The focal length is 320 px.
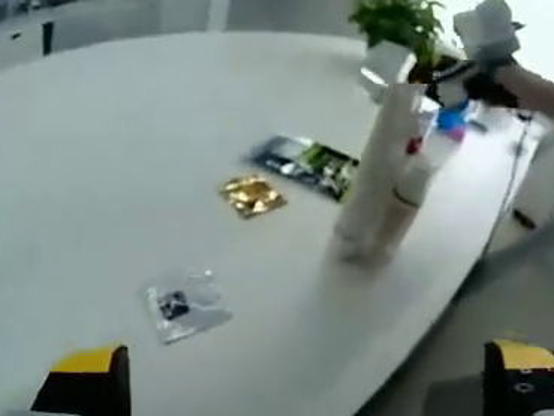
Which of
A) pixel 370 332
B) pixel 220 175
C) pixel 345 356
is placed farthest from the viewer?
pixel 220 175

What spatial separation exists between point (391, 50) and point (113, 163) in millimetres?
920

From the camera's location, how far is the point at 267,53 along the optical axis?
3.023 ft

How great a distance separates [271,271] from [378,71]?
3.064 feet

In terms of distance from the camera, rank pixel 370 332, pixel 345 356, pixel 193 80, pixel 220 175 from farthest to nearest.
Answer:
pixel 193 80 > pixel 220 175 > pixel 370 332 > pixel 345 356

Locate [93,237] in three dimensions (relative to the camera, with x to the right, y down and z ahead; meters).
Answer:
(-0.189, 0.029, 0.287)

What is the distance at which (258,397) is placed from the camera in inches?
8.08

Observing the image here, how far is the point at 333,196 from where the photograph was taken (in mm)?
403

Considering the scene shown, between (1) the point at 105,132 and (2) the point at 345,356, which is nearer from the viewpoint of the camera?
(2) the point at 345,356

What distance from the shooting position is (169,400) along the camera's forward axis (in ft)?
0.624

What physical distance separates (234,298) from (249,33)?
1.187 meters

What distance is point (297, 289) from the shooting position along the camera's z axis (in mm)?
288

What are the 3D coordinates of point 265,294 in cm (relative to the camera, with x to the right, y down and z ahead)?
(-1.0, 7.7, 27.8)

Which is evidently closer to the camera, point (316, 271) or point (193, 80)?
point (316, 271)

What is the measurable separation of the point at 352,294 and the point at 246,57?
77.4cm

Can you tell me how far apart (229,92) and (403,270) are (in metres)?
0.480

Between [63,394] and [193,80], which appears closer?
[63,394]

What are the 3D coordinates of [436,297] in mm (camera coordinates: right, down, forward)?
(171, 96, 302)

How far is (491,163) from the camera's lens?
0.628 meters

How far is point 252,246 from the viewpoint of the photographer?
1.048 ft

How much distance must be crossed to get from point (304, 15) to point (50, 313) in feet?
10.118

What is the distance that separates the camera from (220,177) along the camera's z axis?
0.394 m

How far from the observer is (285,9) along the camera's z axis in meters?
2.699
